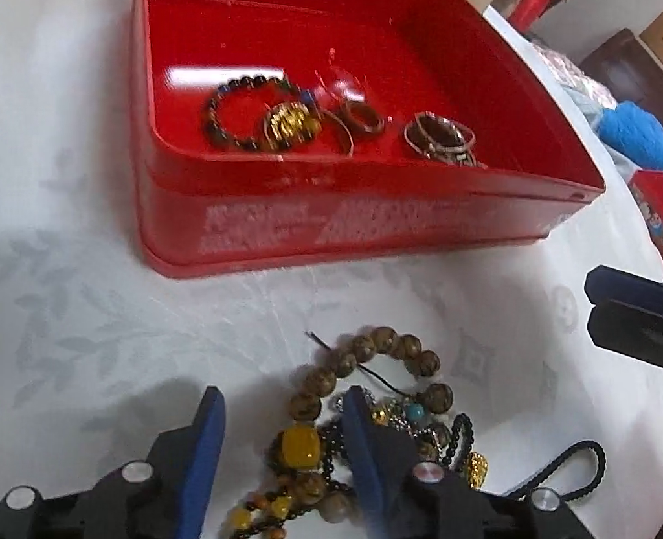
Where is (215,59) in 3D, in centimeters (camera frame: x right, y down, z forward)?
(-6.5, -12.7, 20.7)

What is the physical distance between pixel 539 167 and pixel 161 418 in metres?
0.267

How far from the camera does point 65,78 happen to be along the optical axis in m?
0.161

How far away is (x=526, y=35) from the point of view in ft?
6.627

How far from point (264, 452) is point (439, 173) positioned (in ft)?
0.369

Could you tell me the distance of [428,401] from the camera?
6.04 inches

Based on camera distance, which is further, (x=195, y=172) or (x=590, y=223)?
(x=590, y=223)

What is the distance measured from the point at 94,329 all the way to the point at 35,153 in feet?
0.301

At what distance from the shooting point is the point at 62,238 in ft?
0.422

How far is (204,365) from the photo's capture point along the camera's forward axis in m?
0.132

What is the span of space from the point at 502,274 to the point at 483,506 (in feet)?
0.557

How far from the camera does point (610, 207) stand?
35.8cm

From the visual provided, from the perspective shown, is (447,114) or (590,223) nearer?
(447,114)

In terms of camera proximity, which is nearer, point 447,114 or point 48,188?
point 48,188

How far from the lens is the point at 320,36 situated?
0.861 ft

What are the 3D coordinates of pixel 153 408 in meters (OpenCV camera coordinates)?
(-0.059, 0.046, 0.118)

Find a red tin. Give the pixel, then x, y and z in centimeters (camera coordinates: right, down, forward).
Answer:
(348, 214), at (0.6, -1.9, 13.6)

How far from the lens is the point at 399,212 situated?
146mm
